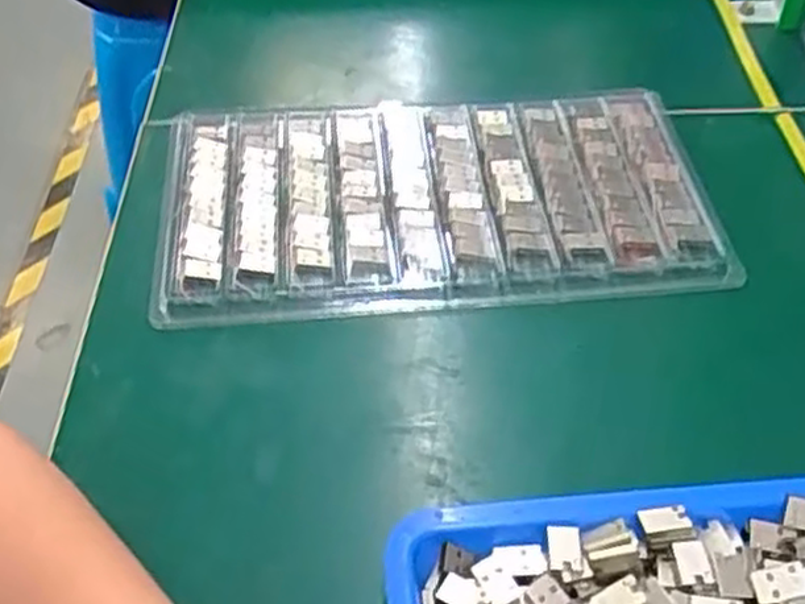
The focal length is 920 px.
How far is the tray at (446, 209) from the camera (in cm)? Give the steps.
Endpoints: (157, 244), (711, 209)
True span ~ 30.8 cm
Apparent span = sqrt((711 - 157)**2 + (244 - 209)**2) = 555 px
Distance from the camera = focal length * true span / apparent span = 920 * 30.8 / 555 = 51.1 cm
